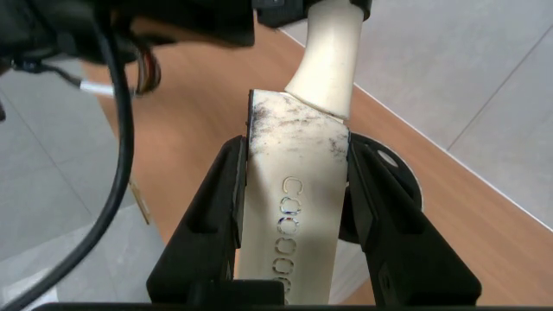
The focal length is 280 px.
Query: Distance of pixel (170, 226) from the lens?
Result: 0.431 metres
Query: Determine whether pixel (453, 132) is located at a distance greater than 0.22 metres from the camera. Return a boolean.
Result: True
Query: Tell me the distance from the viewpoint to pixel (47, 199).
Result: 1.033 metres
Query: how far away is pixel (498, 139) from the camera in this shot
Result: 0.487 metres
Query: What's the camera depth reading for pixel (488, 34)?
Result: 0.456 metres
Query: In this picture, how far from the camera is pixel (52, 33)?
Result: 0.139 metres
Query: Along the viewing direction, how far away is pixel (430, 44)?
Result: 0.532 metres
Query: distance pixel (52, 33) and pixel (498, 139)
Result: 0.608 metres
